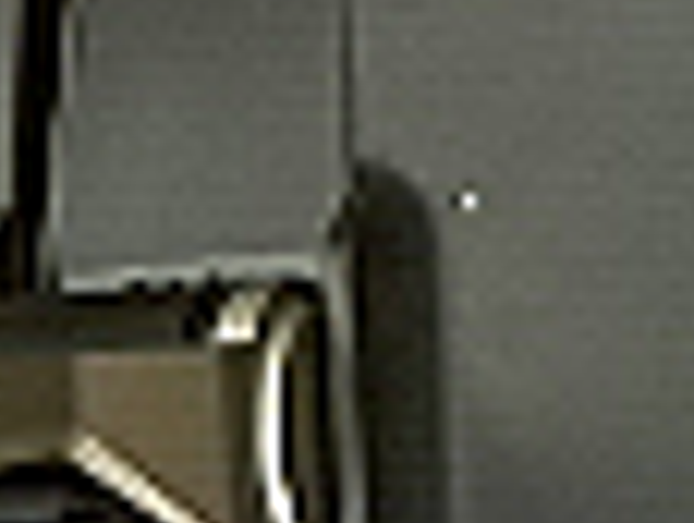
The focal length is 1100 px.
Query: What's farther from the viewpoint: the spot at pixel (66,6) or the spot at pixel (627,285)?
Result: The spot at pixel (66,6)
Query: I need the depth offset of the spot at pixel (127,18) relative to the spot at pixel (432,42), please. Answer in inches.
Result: 4.5 in
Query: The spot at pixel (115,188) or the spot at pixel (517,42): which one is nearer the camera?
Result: The spot at pixel (517,42)
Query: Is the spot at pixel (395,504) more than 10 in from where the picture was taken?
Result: Yes
